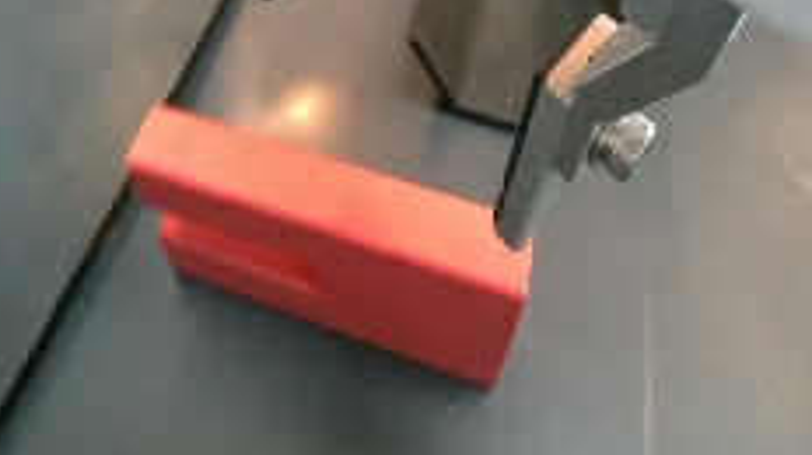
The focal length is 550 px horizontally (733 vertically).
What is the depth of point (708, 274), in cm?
24.9
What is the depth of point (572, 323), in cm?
24.0
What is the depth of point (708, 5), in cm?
8.1
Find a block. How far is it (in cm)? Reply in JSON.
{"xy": [407, 271], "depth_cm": 19.0}
